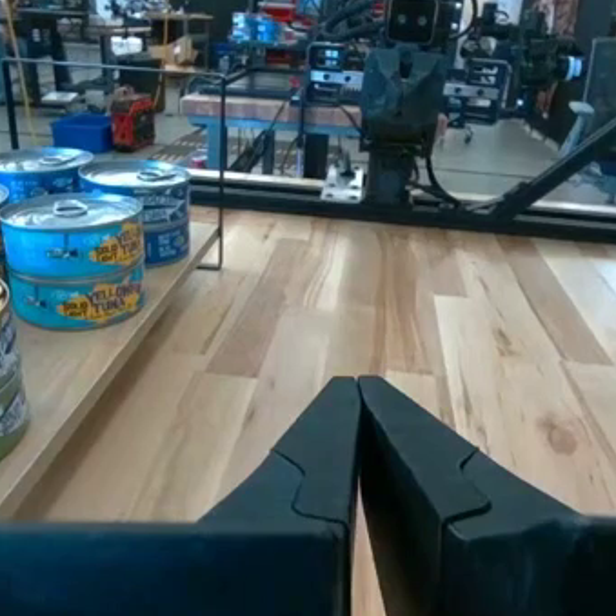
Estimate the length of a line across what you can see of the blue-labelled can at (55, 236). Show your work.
True size: about 7.7 cm
Edge pixels: (5, 240), (141, 231)
Apparent size = sqrt((141 - 5)^2 + (240 - 231)^2) = 136 px
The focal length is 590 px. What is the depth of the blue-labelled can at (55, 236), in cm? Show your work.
Depth = focal length * true size / apparent size = 590 * 7.7 / 136 = 33.4 cm
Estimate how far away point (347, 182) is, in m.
0.803
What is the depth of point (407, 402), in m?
0.092
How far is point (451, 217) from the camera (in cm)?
73.7
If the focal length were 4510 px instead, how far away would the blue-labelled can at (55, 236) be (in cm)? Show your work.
Depth = focal length * true size / apparent size = 4510 * 7.7 / 136 = 255.3 cm
